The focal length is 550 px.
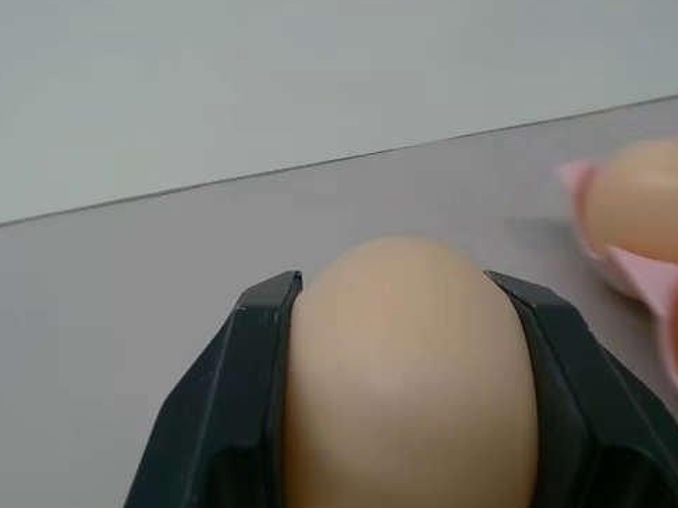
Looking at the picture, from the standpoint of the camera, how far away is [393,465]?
2.52 inches

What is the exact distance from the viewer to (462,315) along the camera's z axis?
7.1 centimetres

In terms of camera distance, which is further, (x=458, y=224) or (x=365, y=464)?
(x=458, y=224)

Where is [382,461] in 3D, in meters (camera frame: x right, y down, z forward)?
(0.005, 0.025, 0.064)

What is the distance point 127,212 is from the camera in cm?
19.3

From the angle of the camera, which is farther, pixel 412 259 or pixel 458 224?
pixel 458 224

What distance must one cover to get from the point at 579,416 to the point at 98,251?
0.161 meters

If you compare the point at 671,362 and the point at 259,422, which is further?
the point at 671,362

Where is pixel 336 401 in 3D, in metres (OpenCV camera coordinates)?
(0.000, 0.018, 0.067)

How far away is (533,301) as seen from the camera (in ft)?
0.267

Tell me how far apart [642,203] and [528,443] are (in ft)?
0.278

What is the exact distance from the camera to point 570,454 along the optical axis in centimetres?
6.2

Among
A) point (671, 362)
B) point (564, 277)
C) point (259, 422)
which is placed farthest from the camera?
point (564, 277)

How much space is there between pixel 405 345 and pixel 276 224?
121mm

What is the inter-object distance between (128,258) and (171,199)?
2.9cm

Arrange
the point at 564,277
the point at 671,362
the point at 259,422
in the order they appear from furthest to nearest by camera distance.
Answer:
1. the point at 564,277
2. the point at 671,362
3. the point at 259,422

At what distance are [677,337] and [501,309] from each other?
0.069 metres

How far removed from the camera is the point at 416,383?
0.065 metres

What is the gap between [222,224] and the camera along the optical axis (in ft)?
0.607

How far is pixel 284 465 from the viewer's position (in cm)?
6.8

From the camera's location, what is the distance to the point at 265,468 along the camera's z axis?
0.197 feet

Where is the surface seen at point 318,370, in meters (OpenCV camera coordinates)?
(-0.003, 0.015, 0.069)

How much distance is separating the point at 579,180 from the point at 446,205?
4.6 cm
